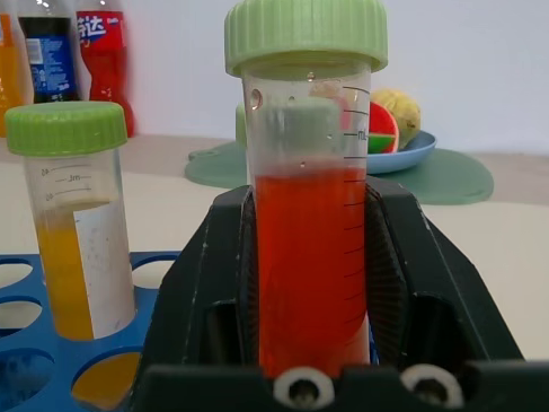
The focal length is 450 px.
Quick one: depth of the red test tube at (310, 261)? Round it. Write numbers in words.
nine centimetres
At what distance from the camera does the point at (259, 226) appear? Round it. Write numbers in words.
nine centimetres
Which of the point at (65, 19) and the point at (415, 288) is the camera farther from?
the point at (65, 19)
depth from camera for the point at (58, 373)
Round it. Write numbers in words.
thirteen centimetres
From the camera's point of view, how much farther is the point at (50, 166) than the point at (134, 400)? Round it. Write numbers in words.
seven centimetres
What is the distance between the camera and the point at (90, 72)? Round it. Write numbers in words.
sixty-three centimetres
